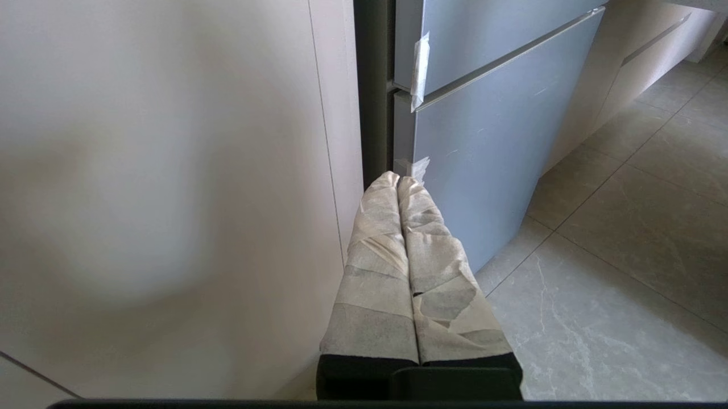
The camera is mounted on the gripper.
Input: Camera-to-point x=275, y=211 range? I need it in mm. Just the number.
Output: 574
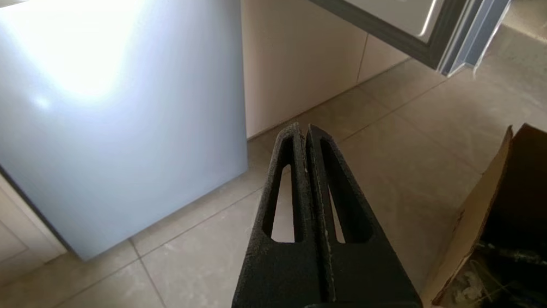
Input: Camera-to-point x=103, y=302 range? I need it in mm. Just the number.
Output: 1018
